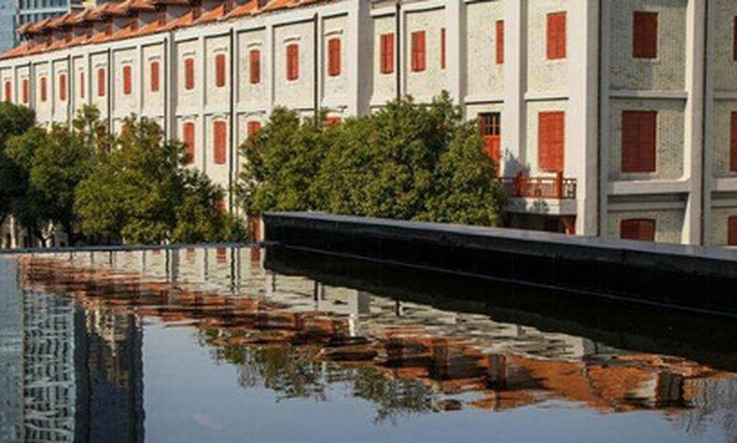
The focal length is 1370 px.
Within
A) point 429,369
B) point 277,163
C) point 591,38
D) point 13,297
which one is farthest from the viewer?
point 277,163

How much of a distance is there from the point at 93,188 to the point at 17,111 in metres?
19.1

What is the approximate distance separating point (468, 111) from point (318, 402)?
108 ft

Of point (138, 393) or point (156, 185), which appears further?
point (156, 185)

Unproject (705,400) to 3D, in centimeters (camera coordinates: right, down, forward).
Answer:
(200, 106, 824)

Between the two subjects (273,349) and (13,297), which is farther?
(13,297)

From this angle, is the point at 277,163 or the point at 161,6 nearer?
the point at 277,163

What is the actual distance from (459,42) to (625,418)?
1299 inches

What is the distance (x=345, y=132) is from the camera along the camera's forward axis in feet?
129

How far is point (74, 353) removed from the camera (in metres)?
9.89

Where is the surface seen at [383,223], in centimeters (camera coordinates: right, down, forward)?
(19, 2, 1747)

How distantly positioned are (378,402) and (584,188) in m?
29.0

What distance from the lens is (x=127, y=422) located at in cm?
755

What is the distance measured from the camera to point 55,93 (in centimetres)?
7156

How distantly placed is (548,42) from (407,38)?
21.6 ft

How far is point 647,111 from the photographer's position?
37913mm

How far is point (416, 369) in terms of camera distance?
9411 mm

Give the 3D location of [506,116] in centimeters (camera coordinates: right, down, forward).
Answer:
(386, -293, 3887)

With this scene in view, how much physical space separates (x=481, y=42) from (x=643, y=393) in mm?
32070

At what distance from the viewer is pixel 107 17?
219ft

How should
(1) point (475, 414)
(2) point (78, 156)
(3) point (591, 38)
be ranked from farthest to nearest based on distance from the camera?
(2) point (78, 156)
(3) point (591, 38)
(1) point (475, 414)

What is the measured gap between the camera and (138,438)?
7.13 metres

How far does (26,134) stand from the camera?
6266 cm
